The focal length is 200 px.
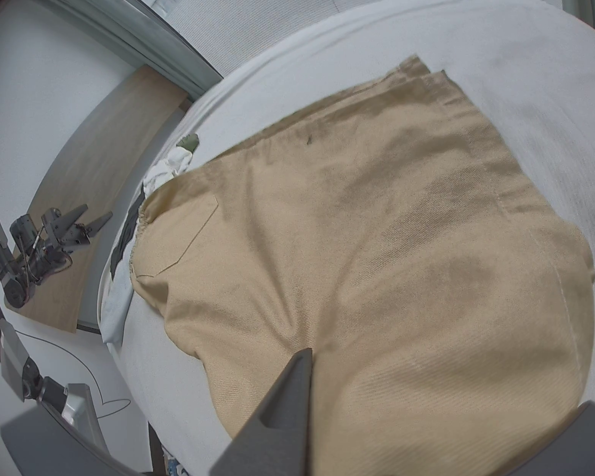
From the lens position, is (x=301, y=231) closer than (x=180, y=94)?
Yes

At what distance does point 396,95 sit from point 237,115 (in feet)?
1.18

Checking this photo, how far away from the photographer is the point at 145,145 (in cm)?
90.4

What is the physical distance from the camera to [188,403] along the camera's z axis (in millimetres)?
146

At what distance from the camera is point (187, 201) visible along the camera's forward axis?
0.24m

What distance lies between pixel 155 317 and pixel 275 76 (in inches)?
20.34

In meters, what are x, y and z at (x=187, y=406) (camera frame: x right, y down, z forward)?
(-0.117, 0.167, 0.145)

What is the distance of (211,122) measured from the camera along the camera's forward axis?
0.49 meters

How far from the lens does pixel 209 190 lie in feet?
0.74

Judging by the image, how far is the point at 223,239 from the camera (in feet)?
0.55

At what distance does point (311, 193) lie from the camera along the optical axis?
0.441 feet

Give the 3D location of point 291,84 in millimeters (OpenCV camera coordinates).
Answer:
(-15, -265, 295)

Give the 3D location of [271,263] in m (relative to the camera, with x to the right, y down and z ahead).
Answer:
(-0.017, 0.016, 0.124)

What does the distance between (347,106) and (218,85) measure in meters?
1.23

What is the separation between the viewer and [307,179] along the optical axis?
0.476 ft

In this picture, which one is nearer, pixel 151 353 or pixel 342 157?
pixel 342 157

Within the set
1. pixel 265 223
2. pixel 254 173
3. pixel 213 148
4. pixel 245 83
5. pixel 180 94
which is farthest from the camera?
pixel 180 94

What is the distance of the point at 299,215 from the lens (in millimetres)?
131

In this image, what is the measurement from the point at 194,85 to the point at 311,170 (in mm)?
1457

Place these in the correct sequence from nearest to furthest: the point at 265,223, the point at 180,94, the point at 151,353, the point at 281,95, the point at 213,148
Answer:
the point at 265,223
the point at 151,353
the point at 281,95
the point at 213,148
the point at 180,94

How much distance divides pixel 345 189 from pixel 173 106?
1.50 metres

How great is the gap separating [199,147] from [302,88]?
0.32m

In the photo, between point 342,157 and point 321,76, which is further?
point 321,76
